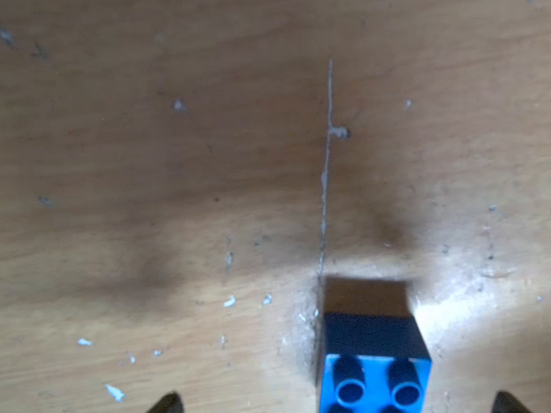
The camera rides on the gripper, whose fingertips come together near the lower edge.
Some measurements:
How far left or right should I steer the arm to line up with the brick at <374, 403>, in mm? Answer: Estimate: 15mm to the right.
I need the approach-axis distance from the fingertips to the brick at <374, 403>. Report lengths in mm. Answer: Still 5mm.
